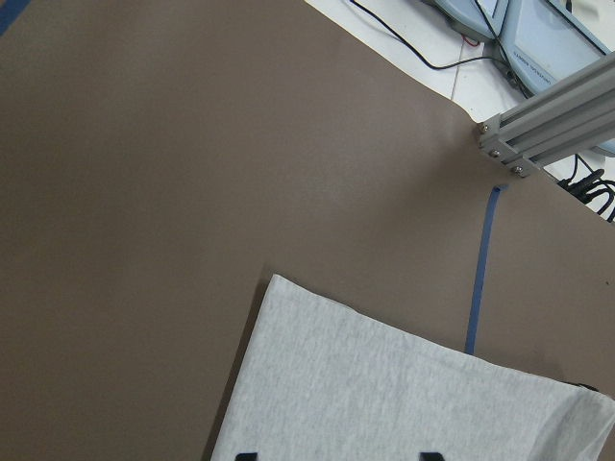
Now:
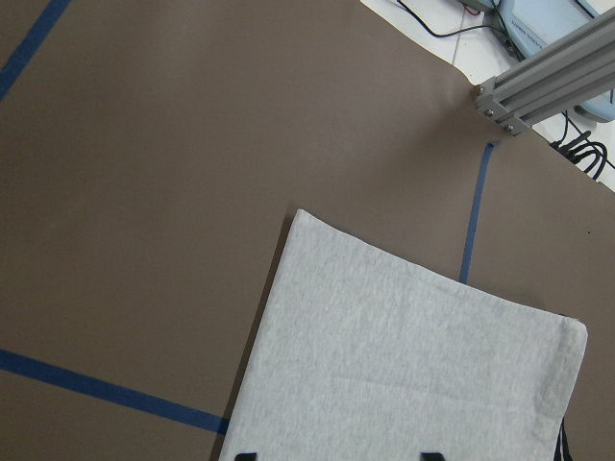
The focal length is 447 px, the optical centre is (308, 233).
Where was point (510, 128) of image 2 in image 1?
[518, 169]
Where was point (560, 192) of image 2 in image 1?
[575, 240]
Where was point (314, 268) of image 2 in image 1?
[292, 346]
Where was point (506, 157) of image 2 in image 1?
[515, 203]
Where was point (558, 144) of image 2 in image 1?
[568, 182]
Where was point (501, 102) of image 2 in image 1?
[507, 142]
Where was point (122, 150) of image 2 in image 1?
[54, 210]
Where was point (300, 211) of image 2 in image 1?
[275, 278]
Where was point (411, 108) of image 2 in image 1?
[407, 150]
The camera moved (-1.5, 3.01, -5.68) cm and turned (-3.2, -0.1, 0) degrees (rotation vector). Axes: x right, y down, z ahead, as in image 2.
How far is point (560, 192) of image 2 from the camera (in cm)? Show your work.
Same point in image 1: (575, 240)
Lens distortion: small
Corrected for the turn = (575, 240) rotated by (3.2, 0.1, 0) degrees = (576, 215)
Parallax in y = 215 - 192 = 23 px
Pixels from centre = 215 - 233 = -18 px
Depth = (focal length × move down - pixels from centre × move ahead) / parallax = (447 × 3.01 - (-18) × (-5.68)) / 23 = (1345.47 - 102.24) / 23 = 1243.23 / 23 = 54.1 cm
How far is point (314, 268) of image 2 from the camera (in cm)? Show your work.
Same point in image 1: (292, 346)
Lens distortion: small
Corrected for the turn = (292, 346) rotated by (3.2, 0.1, 0) degrees = (293, 320)
Parallax in y = 320 - 268 = 52 px
Pixels from centre = 320 - 233 = 87 px
Depth = (focal length × move down - pixels from centre × move ahead) / parallax = (447 × 3.01 - 87 × (-5.68)) / 52 = (1345.47 - (-494.16)) / 52 = 1839.63 / 52 = 35.4 cm
